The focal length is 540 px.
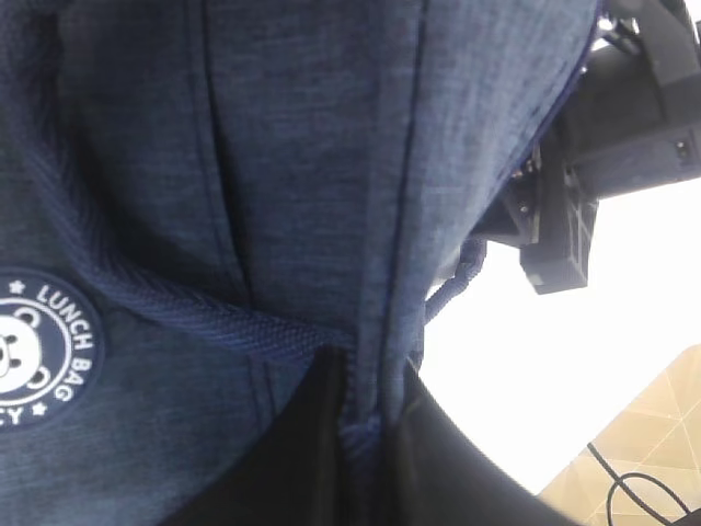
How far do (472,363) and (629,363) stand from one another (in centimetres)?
14.4

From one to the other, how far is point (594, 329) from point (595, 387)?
0.158 feet

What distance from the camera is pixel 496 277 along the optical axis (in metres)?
0.376

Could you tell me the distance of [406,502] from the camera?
0.066m

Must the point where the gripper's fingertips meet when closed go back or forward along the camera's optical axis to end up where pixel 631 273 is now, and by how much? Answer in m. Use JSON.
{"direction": "forward", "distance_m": 0.298}

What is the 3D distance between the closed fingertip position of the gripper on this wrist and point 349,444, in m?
0.039

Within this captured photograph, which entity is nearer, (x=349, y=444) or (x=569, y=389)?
(x=349, y=444)

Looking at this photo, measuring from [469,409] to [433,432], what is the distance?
0.328 meters

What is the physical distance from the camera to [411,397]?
92mm

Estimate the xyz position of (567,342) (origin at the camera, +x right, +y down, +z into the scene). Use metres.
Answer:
(0.163, 0.073, 0.408)

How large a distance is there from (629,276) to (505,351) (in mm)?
118

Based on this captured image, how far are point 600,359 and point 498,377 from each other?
0.092 metres

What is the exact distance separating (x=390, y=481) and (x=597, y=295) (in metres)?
0.382

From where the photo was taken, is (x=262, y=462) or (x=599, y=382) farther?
(x=599, y=382)

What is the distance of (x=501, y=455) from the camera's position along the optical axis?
0.405 m

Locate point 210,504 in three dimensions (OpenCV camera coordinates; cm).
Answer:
(-1.7, 3.1, 6.5)

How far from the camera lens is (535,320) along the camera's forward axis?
39.4 cm

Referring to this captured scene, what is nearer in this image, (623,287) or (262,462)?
(262,462)

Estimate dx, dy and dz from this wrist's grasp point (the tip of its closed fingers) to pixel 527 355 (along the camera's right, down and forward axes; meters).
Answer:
(0.127, 0.046, 0.277)

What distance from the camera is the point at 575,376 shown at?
0.416 metres

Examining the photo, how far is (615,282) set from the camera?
16.32 inches

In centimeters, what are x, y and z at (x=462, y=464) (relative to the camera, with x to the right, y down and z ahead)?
(1.5, 3.0, 7.5)

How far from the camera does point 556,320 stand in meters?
0.401

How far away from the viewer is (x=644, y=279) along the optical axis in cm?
42.3
